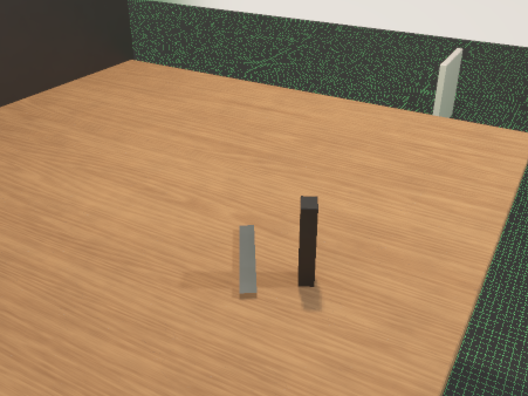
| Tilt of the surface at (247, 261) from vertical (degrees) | 90 |
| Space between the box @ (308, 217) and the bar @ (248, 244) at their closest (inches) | 2.3 |
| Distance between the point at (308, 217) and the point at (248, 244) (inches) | 6.4 |
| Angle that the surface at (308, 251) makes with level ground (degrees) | 90 |
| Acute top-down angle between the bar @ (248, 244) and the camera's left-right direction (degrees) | 88 |
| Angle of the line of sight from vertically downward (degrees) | 60 |
